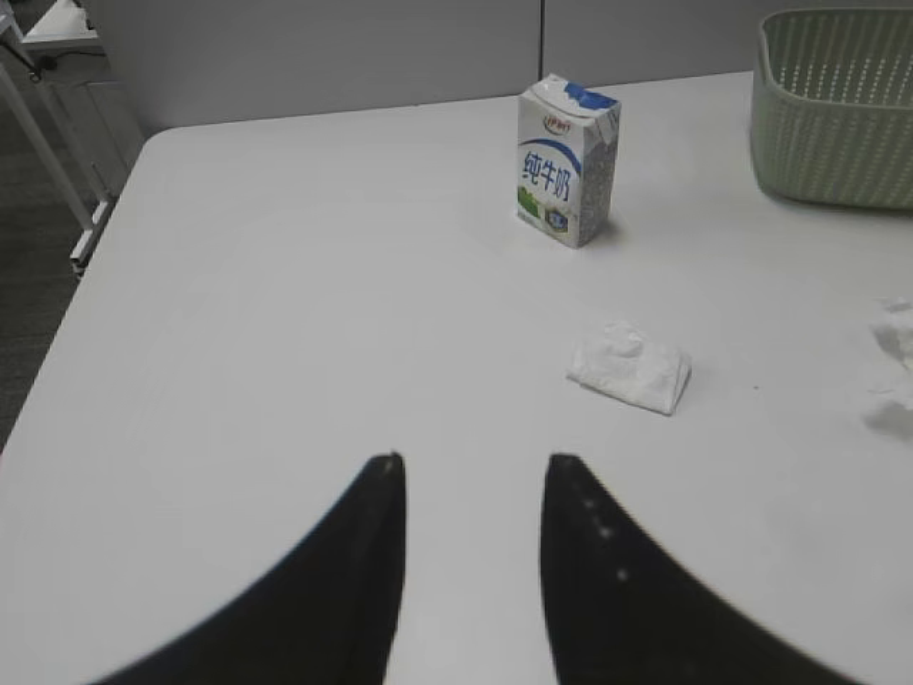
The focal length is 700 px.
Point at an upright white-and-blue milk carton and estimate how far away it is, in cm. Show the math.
Pixel: (567, 160)
Edge pixels: (562, 242), (570, 83)
Apparent size = sqrt((570 - 562)**2 + (242 - 83)**2) = 159 px
True size ~ 10.9 cm
Depth = focal length * true size / apparent size = 700 * 10.9 / 159 = 48.0 cm
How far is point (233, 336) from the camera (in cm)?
47.0
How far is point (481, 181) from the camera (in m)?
0.57
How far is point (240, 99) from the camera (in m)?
0.66
